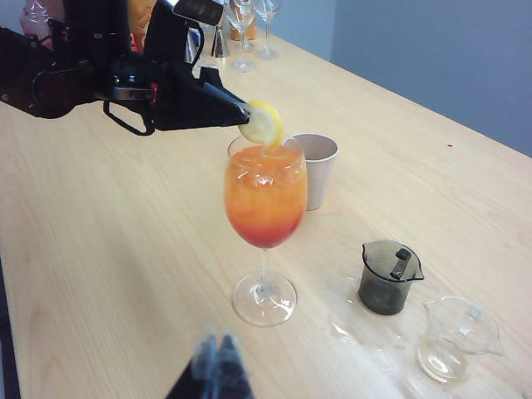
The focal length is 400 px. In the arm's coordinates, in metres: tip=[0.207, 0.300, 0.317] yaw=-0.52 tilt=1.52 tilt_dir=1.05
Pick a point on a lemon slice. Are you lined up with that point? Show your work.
Lemon slice: pixel (264, 127)
Spot straight below the gripper: below the picture
Offset right in the picture ≈ 0.013 m
Offset up in the picture ≈ 0.261 m
Picture right, in the arm's axes = (cos(yaw), sin(yaw)) = (cos(-0.52), sin(-0.52)) = (0.868, -0.497)
Picture up, in the arm's axes = (-sin(yaw), cos(yaw)) = (0.497, 0.868)
Move = offset right × picture right + offset up × picture up = 0.013 × (0.868, -0.497) + 0.261 × (0.497, 0.868) = (0.141, 0.220) m
Goal = tip + move = (0.207, 0.300) + (0.141, 0.220) = (0.348, 0.520) m
Length of the move = √(0.141² + 0.220²) = 0.261 m
Lined up (within 0.02 m)? 0.261 ≥ 0.02, so no
